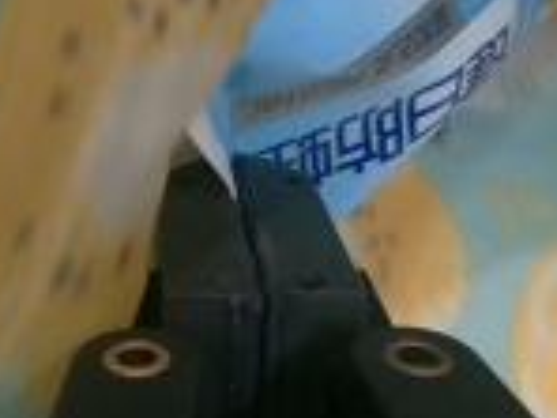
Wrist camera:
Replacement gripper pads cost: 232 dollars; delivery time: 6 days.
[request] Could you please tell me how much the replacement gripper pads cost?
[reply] The replacement gripper pads cost 232 dollars.
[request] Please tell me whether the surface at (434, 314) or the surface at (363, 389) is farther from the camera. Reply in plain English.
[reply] My answer is the surface at (434, 314).
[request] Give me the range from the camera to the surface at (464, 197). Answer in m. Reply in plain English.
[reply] That's 0.146 meters.
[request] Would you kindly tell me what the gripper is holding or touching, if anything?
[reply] It appears to be gripping the edge of a light blue item with dark blue printed characters.
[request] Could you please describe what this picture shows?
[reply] A close-up shows dark gripper jaws closed at the edge of a light blue printed item, with a blurry yellowish shape on the left and a patterned teal and yellow surface behind.
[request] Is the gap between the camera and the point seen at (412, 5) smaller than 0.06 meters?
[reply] no
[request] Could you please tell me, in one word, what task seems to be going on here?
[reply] Grasping
